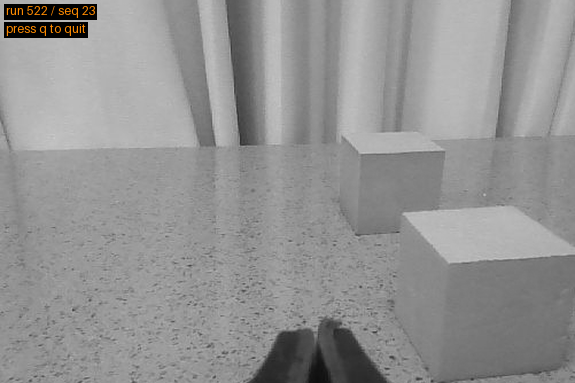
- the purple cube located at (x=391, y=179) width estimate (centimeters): 8.0
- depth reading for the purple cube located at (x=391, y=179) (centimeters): 38.9
